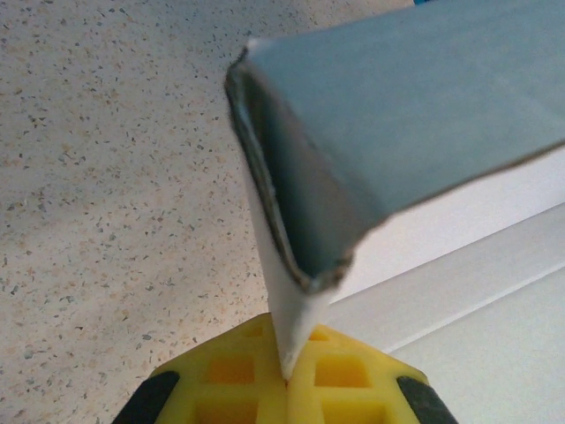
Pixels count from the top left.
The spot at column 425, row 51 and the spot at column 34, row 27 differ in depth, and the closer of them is the spot at column 425, row 51.
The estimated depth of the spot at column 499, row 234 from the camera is 17.9 cm.
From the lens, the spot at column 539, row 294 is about 17.5 cm away.
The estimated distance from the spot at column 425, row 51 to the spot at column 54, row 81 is 19.4 cm.
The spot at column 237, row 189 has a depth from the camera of 24.9 cm.
